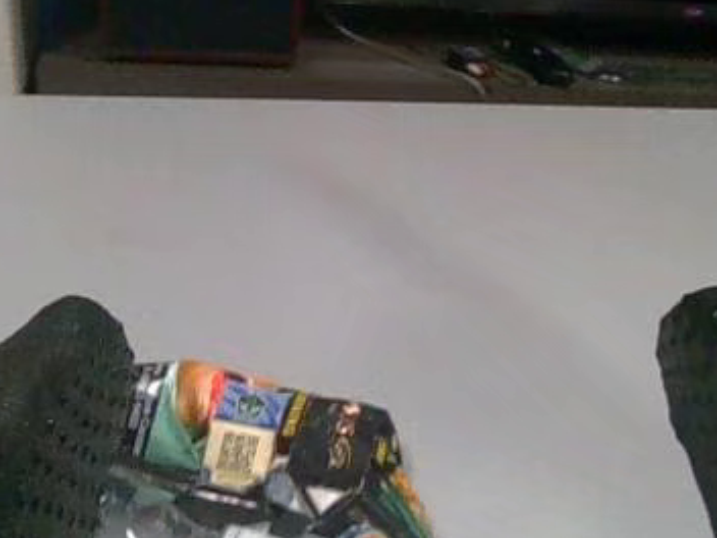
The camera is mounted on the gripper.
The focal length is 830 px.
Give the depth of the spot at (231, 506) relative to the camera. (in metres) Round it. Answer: Somewhere near 0.21 metres.
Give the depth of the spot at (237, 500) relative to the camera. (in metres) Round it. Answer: Somewhere near 0.21 metres.
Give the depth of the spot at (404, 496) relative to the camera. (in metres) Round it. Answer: Somewhere near 0.21 metres.
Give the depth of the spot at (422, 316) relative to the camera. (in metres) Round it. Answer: Somewhere near 0.33 metres.
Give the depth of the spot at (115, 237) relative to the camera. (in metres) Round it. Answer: Somewhere near 0.35 metres.
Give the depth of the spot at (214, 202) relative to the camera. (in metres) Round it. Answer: Somewhere near 0.39 metres.
